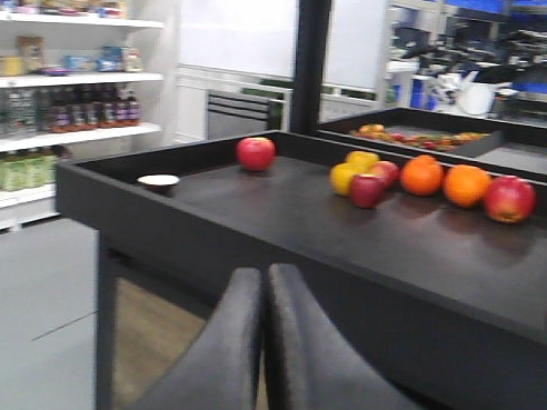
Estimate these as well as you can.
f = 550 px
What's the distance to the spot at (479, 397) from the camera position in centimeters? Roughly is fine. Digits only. 63
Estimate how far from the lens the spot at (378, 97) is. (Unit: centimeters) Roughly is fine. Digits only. 219
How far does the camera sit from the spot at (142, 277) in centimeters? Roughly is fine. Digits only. 109
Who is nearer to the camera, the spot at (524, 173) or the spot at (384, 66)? spot at (524, 173)
